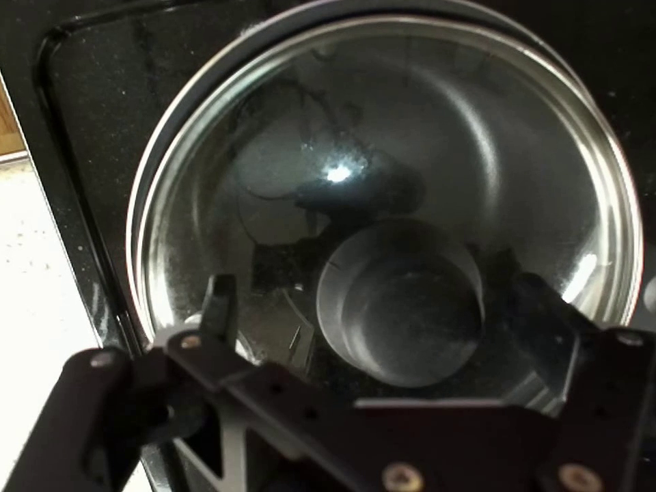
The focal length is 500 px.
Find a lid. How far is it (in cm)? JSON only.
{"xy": [446, 166], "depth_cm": 26.6}
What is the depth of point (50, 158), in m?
0.269
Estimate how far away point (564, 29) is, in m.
0.265
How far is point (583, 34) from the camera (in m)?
0.266
